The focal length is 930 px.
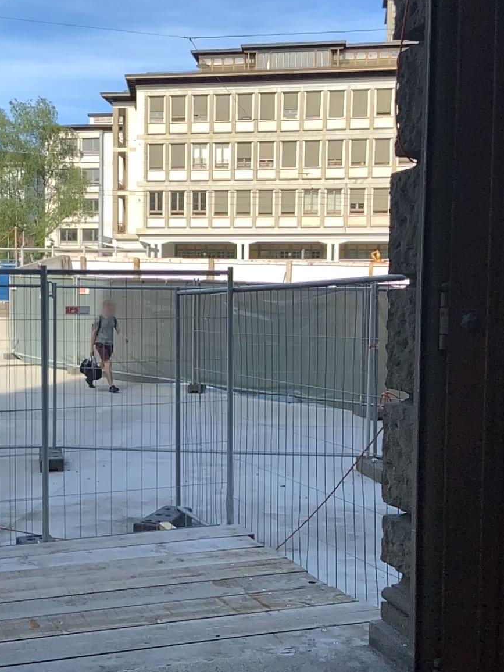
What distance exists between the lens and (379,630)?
13.7ft

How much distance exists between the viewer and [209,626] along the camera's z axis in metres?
4.34

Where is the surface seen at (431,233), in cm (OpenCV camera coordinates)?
(63, -36, 333)

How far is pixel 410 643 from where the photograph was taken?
3561mm

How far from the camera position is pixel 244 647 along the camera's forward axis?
4077 mm

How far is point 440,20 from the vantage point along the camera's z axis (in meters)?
3.21

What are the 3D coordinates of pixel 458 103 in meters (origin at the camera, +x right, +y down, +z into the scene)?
(0.69, -0.78, 3.18)

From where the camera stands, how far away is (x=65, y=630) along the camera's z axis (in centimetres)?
422

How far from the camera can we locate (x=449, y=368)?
3.25m

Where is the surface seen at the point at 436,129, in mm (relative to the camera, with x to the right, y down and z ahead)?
(633, -712, 3260)

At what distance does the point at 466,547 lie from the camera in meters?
3.19

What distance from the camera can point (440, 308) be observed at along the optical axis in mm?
3274
